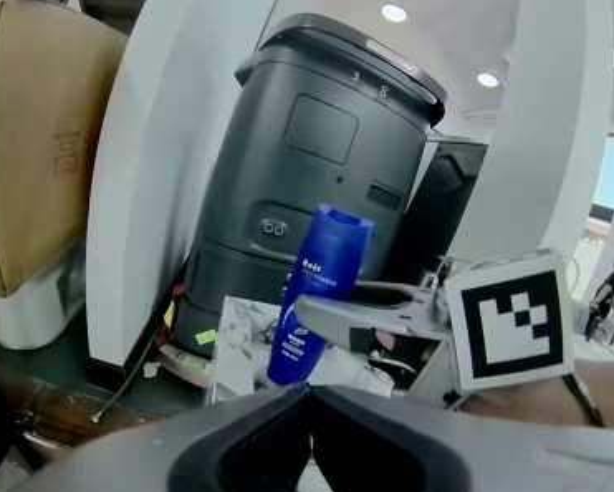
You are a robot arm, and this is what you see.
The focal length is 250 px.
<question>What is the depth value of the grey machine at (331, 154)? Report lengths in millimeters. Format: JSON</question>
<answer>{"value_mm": 568}</answer>
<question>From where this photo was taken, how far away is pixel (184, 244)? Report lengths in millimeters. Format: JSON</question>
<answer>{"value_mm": 1039}</answer>
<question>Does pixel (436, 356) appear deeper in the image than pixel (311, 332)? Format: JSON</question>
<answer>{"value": false}</answer>
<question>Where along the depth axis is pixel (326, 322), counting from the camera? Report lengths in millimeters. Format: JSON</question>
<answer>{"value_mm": 185}</answer>
